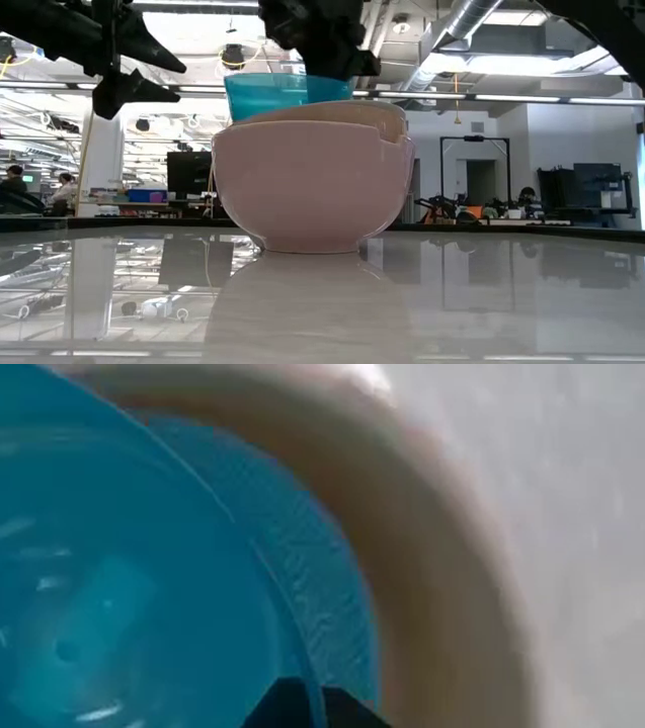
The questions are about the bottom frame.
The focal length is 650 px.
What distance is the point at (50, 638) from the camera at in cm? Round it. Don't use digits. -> Fourteen centimetres
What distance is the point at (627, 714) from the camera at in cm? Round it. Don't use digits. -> Twenty-seven centimetres
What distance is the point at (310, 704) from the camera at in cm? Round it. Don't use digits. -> Nine centimetres
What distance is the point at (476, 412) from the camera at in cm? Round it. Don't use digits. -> Twenty-six centimetres
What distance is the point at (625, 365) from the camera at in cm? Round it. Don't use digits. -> Twenty-seven centimetres
